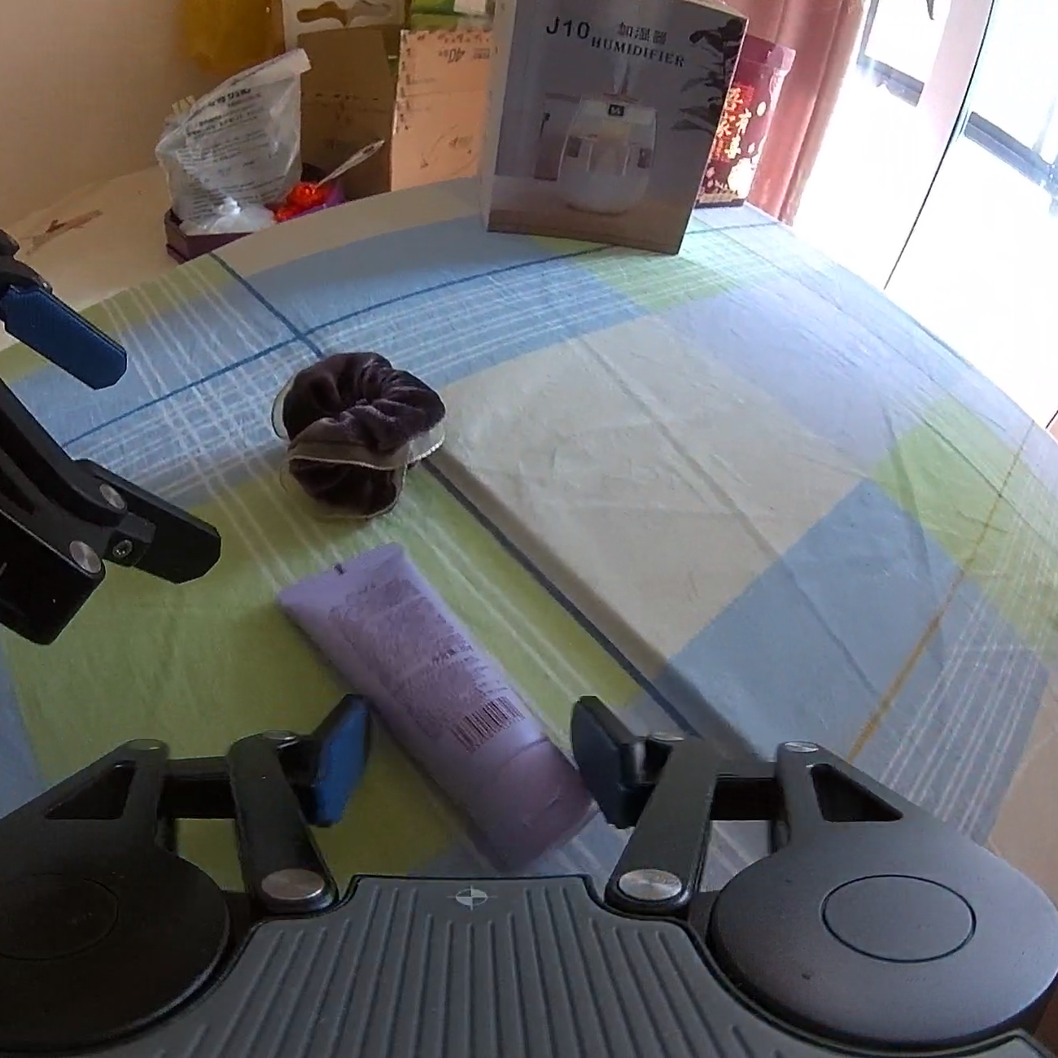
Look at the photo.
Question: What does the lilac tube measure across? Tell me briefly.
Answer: roughly 3.1 centimeters

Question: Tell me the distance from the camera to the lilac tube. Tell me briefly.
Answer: 14.7 centimeters, roughly.

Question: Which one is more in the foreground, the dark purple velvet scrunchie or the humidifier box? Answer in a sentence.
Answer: The dark purple velvet scrunchie is in front.

